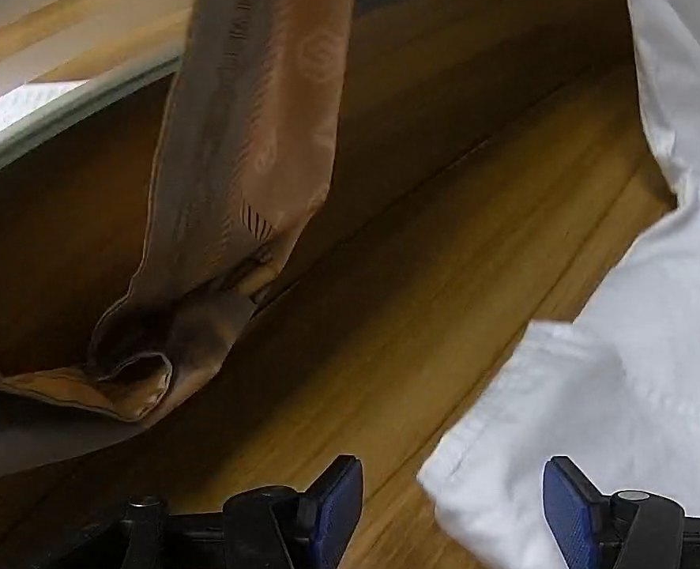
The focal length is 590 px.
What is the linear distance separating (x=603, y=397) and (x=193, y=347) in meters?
0.164

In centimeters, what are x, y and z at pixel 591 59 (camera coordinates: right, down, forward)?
(20.0, -19.7, 45.4)

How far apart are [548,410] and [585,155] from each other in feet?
0.754

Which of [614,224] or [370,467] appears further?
[614,224]

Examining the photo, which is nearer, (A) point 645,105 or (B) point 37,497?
(B) point 37,497

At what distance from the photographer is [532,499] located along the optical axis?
184mm

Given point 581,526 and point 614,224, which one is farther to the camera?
point 614,224

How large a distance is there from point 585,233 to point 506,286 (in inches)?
2.73

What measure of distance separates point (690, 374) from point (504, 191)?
0.157m

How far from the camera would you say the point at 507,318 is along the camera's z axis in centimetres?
27.7

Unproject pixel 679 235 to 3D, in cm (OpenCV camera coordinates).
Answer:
(18.7, -3.0, 30.1)

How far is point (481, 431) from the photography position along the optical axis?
203 millimetres

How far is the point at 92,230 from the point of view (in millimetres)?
171

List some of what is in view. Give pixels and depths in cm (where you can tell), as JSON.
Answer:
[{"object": "table", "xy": [383, 280], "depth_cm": 29.5}, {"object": "brown patterned cloth", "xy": [239, 103]}]

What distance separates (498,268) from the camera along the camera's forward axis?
300 millimetres

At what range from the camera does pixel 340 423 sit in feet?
0.787

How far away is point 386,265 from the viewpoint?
302 mm

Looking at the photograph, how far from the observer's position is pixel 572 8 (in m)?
0.378
